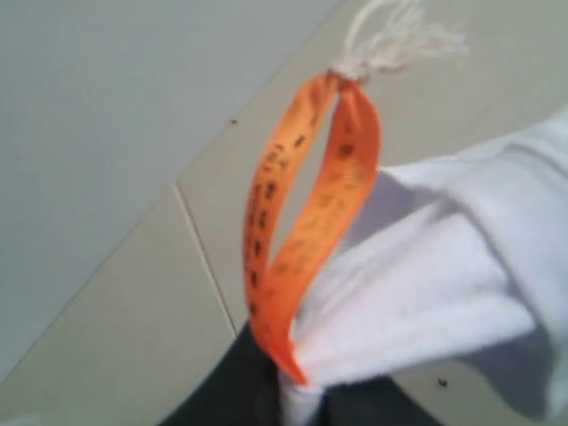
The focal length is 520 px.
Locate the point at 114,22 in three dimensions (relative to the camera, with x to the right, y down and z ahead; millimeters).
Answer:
(-159, -179, 489)

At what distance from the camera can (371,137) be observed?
95 mm

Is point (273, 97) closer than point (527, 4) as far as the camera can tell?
No

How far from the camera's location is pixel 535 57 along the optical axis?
0.418 metres

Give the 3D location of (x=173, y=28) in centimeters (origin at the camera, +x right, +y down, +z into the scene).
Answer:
(-10.9, -18.1, 50.9)

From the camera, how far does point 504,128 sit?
0.426 meters

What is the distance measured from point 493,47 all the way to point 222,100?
0.982ft

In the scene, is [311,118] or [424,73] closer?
[311,118]

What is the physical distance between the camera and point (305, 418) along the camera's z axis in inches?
3.35

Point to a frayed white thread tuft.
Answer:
[395, 31]

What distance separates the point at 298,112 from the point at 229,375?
4.6cm

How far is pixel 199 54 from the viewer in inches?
21.36

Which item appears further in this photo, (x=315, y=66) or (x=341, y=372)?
(x=315, y=66)

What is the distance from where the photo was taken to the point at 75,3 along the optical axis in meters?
0.464

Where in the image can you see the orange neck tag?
(308, 223)

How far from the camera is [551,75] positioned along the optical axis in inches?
16.05

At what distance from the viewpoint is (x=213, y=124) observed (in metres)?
0.630

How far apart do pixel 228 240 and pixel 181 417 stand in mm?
561

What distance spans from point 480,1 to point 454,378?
1.074 feet
